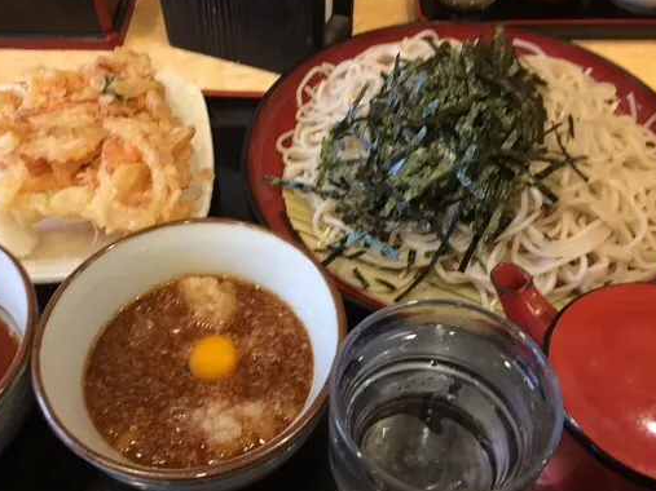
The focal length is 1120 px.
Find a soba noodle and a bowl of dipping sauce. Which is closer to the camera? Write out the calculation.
Soba noodle: pixel (537, 229), depth ~ 53.9 cm
Bowl of dipping sauce: pixel (188, 357), depth ~ 47.5 cm
Depths: 47.5 < 53.9
Closer to the camera: bowl of dipping sauce
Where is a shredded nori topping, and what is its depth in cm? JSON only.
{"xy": [441, 150], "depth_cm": 52.6}
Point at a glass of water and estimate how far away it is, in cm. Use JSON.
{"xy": [439, 430], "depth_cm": 45.1}
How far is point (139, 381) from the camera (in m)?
0.466
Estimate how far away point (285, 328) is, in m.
0.477
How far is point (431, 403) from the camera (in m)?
0.455
